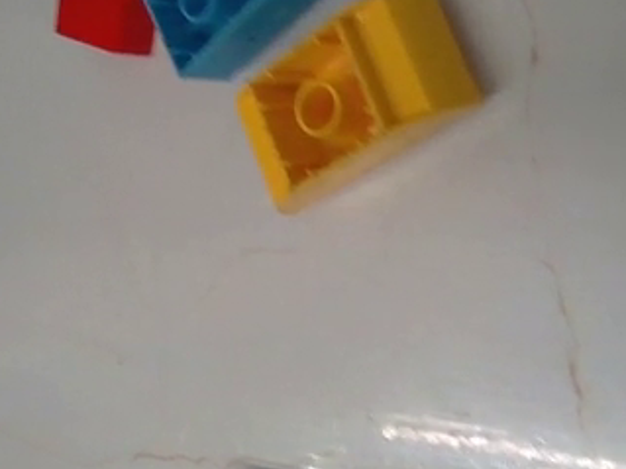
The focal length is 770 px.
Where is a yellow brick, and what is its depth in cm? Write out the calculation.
Position in the image: (379, 79)
Endpoints: (256, 151), (452, 35)
Apparent size = √((452 − 256)² + (151 − 35)²) = 228 px
True size ≈ 5.6 cm
Depth = focal length × true size ÷ apparent size = 770 × 5.6 ÷ 228 = 18.9 cm
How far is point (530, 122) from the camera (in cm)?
17.6
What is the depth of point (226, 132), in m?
0.233
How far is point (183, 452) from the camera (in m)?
0.269
